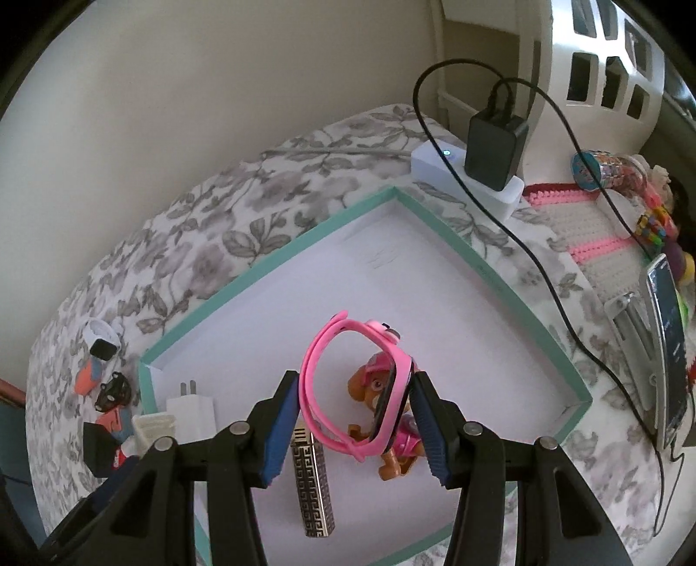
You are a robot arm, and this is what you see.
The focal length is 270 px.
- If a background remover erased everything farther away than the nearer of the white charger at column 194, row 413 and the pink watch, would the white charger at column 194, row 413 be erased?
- yes
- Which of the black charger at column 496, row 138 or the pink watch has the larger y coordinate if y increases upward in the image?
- the black charger
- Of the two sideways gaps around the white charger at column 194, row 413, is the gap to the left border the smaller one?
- yes
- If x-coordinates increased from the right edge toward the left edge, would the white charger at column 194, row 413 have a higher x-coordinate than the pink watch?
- yes
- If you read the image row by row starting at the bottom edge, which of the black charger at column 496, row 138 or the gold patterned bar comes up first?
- the gold patterned bar
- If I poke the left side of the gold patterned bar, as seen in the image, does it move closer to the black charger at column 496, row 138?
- yes
